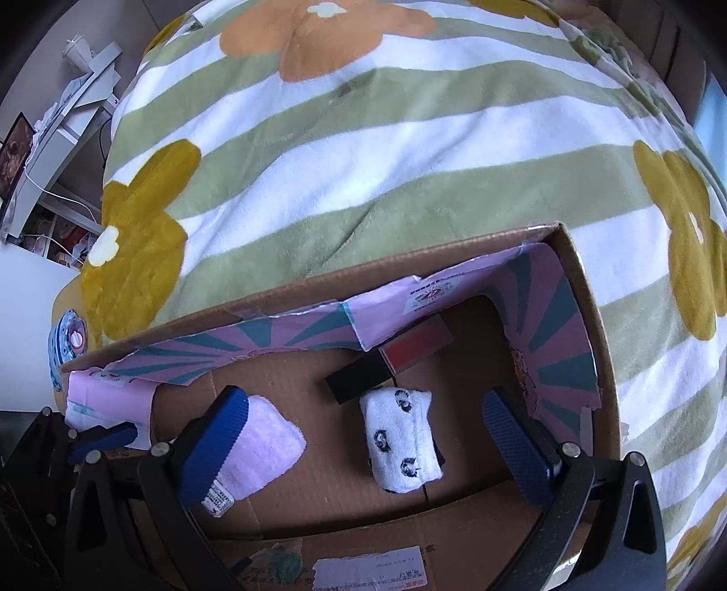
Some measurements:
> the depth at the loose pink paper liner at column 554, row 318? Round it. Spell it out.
eleven centimetres
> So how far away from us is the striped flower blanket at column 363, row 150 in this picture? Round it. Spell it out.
twenty centimetres
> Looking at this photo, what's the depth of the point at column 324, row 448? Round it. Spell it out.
eighteen centimetres
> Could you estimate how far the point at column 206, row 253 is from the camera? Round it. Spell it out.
twenty-one centimetres
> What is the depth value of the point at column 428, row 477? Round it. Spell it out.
fourteen centimetres
